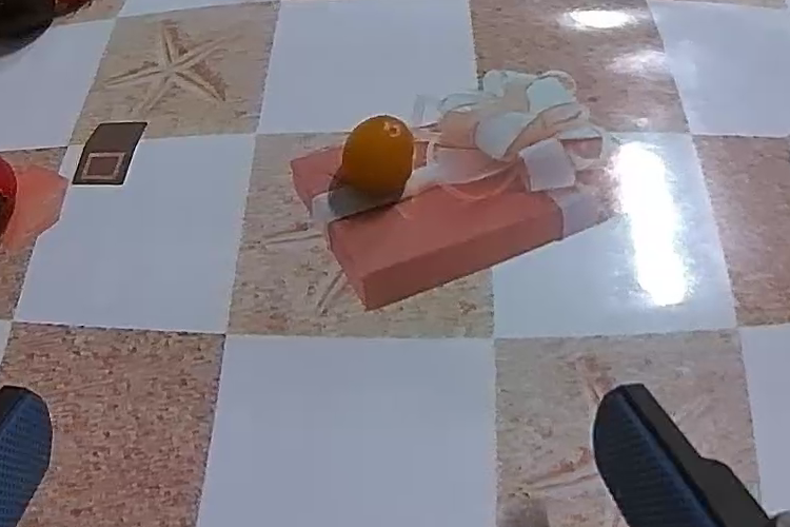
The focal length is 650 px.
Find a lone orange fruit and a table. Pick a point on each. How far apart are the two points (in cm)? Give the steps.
Lone orange fruit: pixel (377, 151), depth ≈ 16.6 cm
Table: pixel (356, 437), depth ≈ 14.2 cm
Offset in the image plane ≈ 6.7 cm
Depth offset = 16.6 - 14.2 = 2.4 cm
Distance = √(offset in the image plane² + depth offset²) = √(6.7² + 2.4²) = 7.1 cm
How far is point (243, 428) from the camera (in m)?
0.15
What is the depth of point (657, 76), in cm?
18.6
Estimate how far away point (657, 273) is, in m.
0.15
